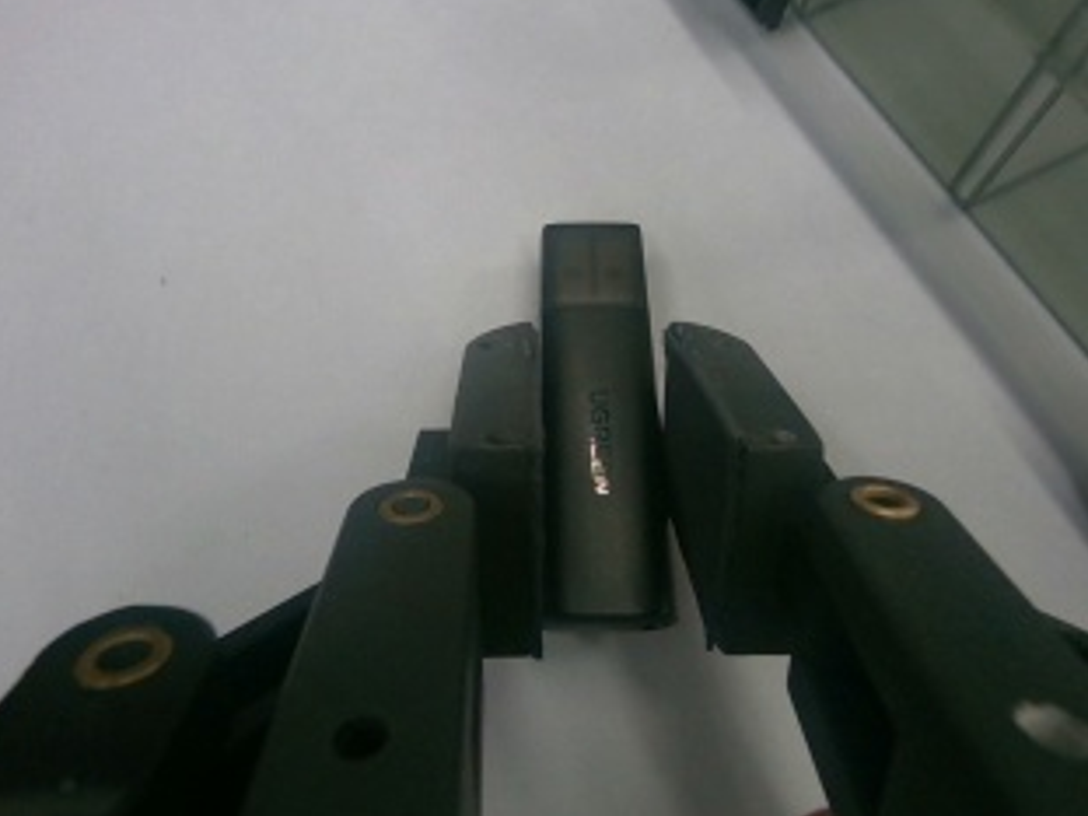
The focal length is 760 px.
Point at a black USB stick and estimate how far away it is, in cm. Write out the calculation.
Position in the image: (603, 432)
Edges: (598, 227), (612, 623)
Span in the image = √((612 − 598)² + (623 − 227)²) = 396 px
True span ≈ 5.4 cm
Depth = focal length × true span ÷ span in the image = 760 × 5.4 ÷ 396 = 10.4 cm
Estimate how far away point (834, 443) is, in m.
0.115
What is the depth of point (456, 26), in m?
0.147
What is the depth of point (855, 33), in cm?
13.0
